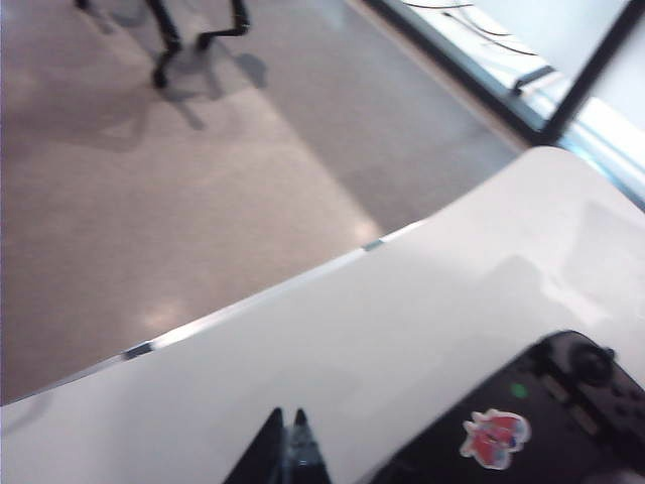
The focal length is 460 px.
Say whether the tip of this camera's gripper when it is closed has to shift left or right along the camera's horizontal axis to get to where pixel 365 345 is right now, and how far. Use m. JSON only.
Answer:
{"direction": "right", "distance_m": 0.035}

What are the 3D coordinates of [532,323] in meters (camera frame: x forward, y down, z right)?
(0.380, 0.066, 0.167)

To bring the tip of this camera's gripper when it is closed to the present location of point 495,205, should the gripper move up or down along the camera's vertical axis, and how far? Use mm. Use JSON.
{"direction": "up", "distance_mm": 75}

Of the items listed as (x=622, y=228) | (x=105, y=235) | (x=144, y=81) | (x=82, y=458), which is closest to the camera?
(x=82, y=458)

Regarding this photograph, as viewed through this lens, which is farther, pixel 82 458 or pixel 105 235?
pixel 105 235

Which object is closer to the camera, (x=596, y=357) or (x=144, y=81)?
(x=596, y=357)

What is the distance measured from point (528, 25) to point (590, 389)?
1.472 meters

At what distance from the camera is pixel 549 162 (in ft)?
1.615

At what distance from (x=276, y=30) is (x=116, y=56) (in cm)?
57.9

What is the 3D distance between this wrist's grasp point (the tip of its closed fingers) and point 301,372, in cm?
23.8

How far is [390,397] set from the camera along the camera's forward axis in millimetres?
327

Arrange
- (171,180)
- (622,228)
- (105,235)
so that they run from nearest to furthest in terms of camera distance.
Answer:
(622,228), (105,235), (171,180)

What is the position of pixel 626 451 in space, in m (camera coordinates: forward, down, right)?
(0.303, 0.138, 0.196)

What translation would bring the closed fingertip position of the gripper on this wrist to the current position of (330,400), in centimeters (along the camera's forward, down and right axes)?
(22.4, 7.2, 0.9)

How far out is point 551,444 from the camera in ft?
0.980

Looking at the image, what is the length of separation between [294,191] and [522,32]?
92.1 centimetres

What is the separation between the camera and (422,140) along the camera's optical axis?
1.524m

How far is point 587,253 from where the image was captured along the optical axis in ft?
1.413

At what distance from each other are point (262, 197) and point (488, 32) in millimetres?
1249

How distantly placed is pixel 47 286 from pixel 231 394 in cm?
93.4

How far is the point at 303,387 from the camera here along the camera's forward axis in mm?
320

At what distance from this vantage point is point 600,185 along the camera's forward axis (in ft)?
1.598

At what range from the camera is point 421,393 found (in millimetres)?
332

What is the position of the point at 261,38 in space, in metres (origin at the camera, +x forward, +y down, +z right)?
(1.690, -0.752, -0.256)

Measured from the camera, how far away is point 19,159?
4.022 feet

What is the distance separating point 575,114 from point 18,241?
1589mm
